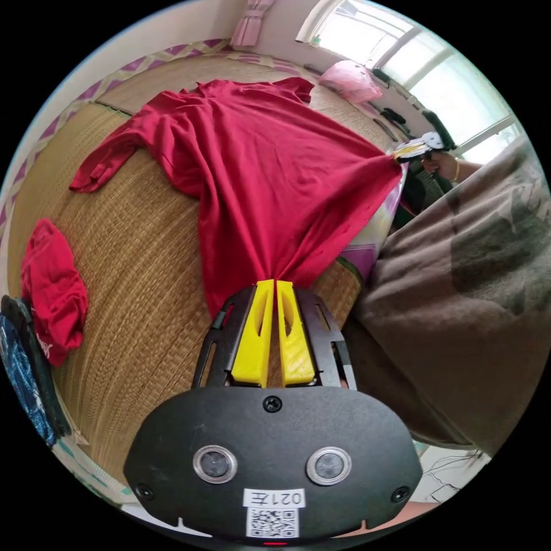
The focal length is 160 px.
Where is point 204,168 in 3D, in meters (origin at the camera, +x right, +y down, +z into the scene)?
(-0.128, -0.196, 0.226)

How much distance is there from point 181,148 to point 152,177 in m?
0.085

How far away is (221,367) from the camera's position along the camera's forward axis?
63 millimetres

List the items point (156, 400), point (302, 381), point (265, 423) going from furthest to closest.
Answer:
point (156, 400)
point (302, 381)
point (265, 423)

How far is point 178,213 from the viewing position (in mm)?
238

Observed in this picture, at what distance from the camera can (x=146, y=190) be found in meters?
0.225

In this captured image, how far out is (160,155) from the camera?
0.753 feet

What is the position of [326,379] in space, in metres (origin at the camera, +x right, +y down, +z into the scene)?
(0.021, 0.042, 0.059)

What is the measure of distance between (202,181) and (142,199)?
12.9 centimetres

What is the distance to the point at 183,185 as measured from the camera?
24.5 cm

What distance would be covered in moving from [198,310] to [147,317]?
8.8 centimetres

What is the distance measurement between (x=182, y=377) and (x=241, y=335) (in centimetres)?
21.0

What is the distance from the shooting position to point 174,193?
0.242 meters

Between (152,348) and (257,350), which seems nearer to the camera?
(257,350)

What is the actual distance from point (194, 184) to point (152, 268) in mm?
169

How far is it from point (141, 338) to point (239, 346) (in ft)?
0.767

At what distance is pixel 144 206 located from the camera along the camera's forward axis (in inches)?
8.71

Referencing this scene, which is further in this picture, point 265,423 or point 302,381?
point 302,381

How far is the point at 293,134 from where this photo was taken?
298 millimetres

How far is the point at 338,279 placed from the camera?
288mm

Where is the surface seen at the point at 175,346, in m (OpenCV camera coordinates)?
(-0.154, 0.099, 0.204)

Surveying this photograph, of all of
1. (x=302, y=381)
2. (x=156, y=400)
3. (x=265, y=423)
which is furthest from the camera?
(x=156, y=400)

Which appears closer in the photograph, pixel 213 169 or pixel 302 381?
pixel 302 381
